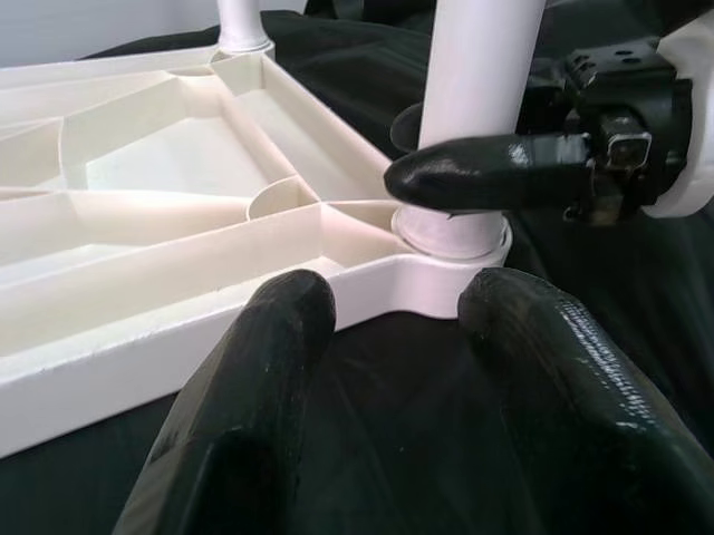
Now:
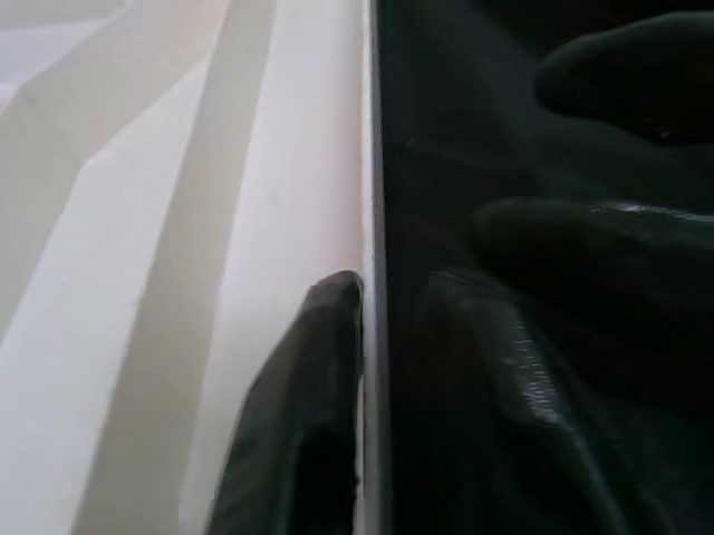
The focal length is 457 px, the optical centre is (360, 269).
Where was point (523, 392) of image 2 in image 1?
on the gripper
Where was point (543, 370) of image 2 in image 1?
on the gripper
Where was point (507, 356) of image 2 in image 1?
on the gripper
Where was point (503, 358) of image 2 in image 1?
on the gripper
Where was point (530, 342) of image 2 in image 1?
on the gripper
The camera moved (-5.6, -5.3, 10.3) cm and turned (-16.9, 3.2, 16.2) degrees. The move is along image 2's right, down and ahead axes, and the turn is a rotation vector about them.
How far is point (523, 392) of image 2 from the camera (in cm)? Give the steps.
Same point in image 1: it moves with the camera, so can't triangulate
Depth ≈ 6.2 cm
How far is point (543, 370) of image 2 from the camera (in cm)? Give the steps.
Same point in image 1: it moves with the camera, so can't triangulate
Depth ≈ 6.3 cm
